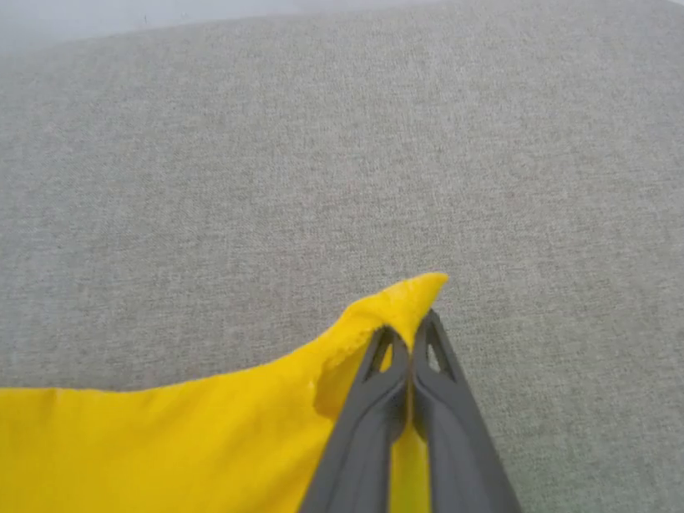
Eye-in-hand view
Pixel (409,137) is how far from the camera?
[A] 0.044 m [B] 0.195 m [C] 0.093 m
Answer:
B
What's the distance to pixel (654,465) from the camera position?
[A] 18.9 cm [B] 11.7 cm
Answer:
B
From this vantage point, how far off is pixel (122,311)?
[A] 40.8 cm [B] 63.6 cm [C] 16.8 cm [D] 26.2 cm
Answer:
C
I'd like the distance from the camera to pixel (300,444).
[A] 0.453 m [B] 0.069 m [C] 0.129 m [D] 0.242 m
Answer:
C
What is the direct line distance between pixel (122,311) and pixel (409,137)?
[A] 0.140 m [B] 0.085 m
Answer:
A
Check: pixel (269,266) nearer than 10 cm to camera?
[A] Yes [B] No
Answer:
B
